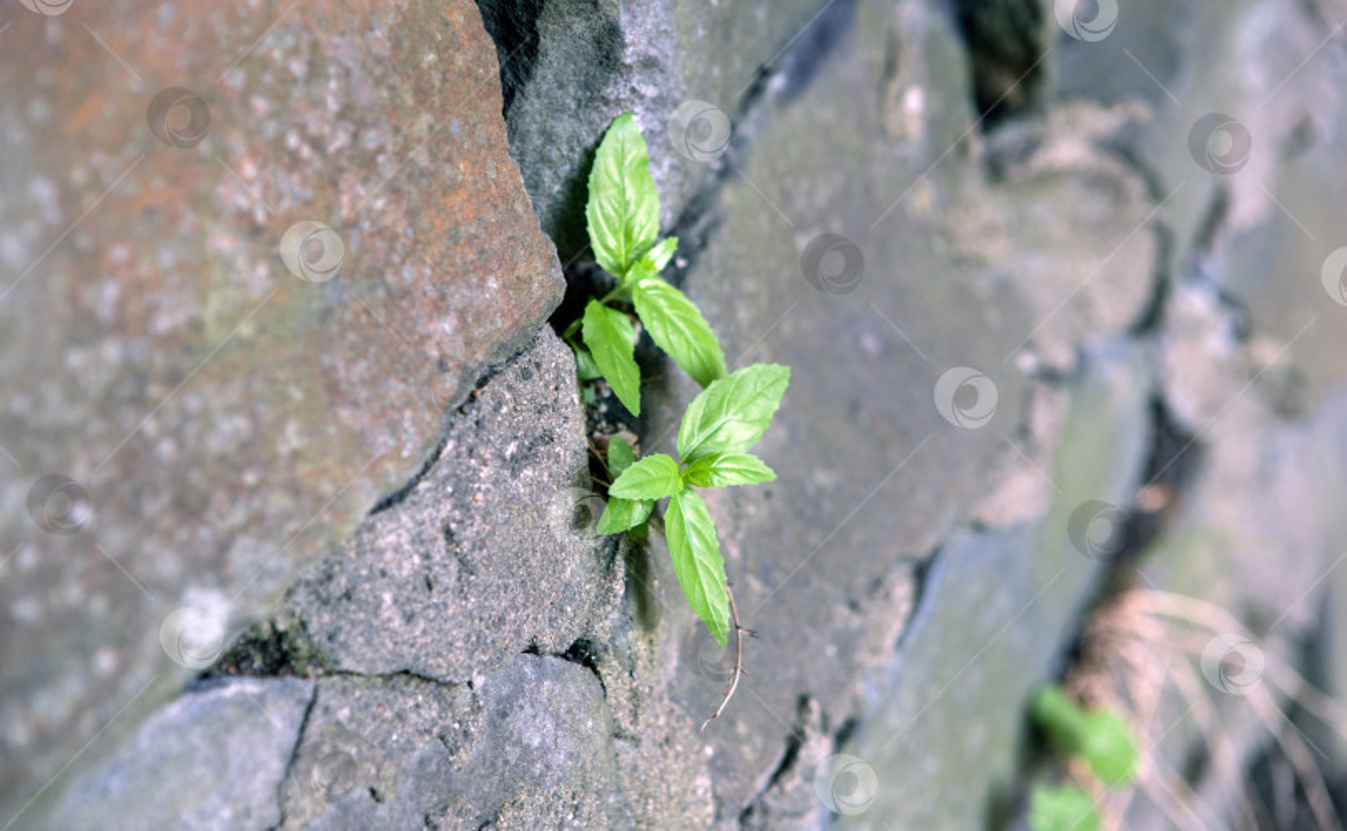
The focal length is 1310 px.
[INFO] the surface at (441, 117) to the green leaf @ (622, 198) dist: 0.051 metres
[INFO] the plant stem @ (737, 660) observed depth: 0.335 metres
[INFO] distance from camera to the green leaf @ (622, 198): 0.300 metres
